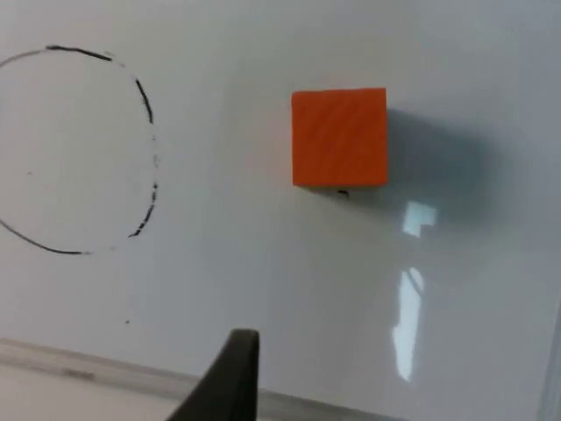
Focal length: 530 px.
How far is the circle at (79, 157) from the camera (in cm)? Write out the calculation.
Real size ≈ 13.1 cm
Opposite edges: (79, 48), (79, 254)
Size in pixels = 254 - 48 = 206 px
Distance = focal length * real size / size in pixels = 530 * 13.1 / 206 = 33.7 cm
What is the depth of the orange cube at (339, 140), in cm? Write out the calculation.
Real size ≈ 4.7 cm
Opposite edges: (292, 141), (388, 139)
Size in pixels = sqrt((388 - 292)^2 + (141 - 139)^2) = 96 px
Distance = focal length * real size / size in pixels = 530 * 4.7 / 96 = 25.9 cm
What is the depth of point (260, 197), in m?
0.328
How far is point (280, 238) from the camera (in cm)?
32.7
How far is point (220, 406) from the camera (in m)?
0.082
